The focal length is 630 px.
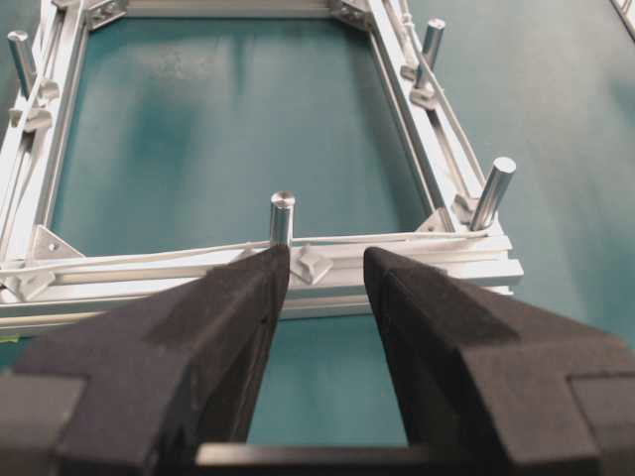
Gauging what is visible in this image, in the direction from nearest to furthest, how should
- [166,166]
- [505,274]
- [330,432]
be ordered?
1. [330,432]
2. [505,274]
3. [166,166]

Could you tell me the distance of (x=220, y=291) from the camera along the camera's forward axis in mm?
107

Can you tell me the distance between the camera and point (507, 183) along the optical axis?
34.9 centimetres

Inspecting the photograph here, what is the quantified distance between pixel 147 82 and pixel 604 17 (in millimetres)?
464

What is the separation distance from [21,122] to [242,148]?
14.8 centimetres

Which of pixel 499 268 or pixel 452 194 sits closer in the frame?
pixel 499 268

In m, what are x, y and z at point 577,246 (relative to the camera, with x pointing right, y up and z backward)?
(0.180, -0.008, -0.418)

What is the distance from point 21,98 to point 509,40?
428mm

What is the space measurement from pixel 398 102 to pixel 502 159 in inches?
6.28

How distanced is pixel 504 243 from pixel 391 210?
81mm

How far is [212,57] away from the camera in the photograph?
535mm

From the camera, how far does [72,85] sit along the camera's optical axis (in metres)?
0.476

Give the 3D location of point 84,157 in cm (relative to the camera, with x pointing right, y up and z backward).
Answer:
(-15.4, 5.4, -43.8)

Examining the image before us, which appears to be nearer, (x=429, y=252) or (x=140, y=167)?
(x=429, y=252)

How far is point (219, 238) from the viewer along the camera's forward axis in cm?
39.8

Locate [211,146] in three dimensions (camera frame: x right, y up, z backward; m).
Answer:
(-0.069, 0.064, -0.457)

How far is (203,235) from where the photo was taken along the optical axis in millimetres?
398

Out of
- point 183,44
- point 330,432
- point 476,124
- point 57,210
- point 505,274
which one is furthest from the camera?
point 183,44

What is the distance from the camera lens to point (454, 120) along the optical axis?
0.454 meters

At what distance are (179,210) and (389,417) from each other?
0.617 feet

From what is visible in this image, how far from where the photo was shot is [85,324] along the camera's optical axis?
0.085 metres

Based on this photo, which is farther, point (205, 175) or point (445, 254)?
point (205, 175)

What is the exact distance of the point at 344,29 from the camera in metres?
0.583
